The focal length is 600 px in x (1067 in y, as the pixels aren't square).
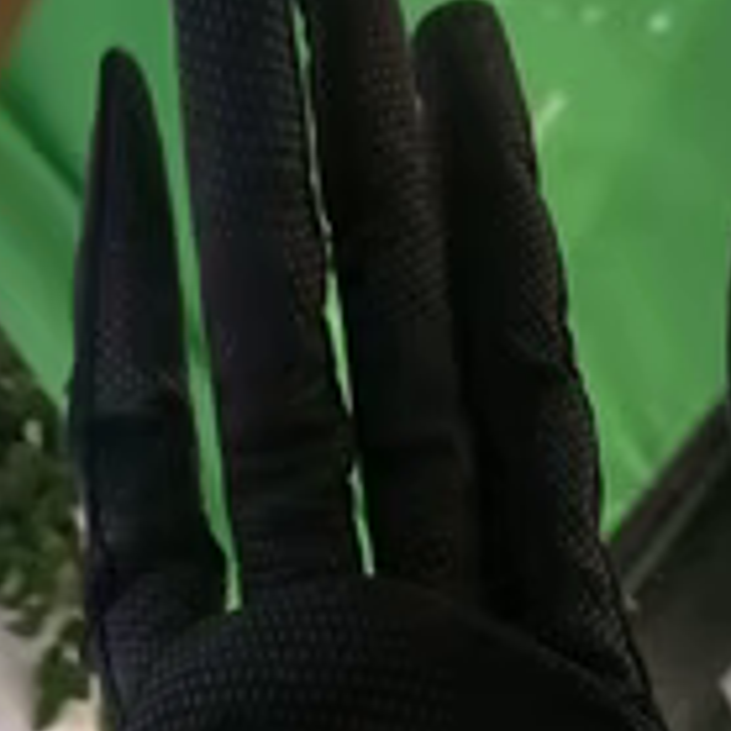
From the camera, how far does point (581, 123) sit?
121.6 cm

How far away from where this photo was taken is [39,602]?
2700 mm

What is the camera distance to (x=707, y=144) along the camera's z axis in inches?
48.20

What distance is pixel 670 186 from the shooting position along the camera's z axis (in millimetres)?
1254

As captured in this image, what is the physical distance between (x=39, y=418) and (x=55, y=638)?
22.53 inches

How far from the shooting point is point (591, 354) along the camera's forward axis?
1.331 m

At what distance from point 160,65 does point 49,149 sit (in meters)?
0.275

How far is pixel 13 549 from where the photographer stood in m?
2.648

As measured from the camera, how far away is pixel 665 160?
1.242 metres

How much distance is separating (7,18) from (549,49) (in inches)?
40.80

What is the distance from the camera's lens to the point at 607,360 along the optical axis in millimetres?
1332

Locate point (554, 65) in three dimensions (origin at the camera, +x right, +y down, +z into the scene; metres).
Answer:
(0.385, -0.343, 1.186)

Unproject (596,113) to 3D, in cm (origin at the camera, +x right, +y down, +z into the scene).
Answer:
(48.1, -29.5, 121.2)

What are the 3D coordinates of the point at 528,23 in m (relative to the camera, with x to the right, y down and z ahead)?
(0.326, -0.385, 1.165)

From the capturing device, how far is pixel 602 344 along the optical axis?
1.328 m
